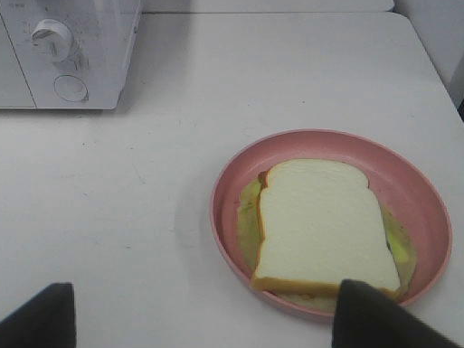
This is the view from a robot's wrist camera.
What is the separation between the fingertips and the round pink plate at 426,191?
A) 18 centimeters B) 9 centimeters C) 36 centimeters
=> C
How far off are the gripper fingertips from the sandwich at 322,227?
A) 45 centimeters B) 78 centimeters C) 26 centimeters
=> C
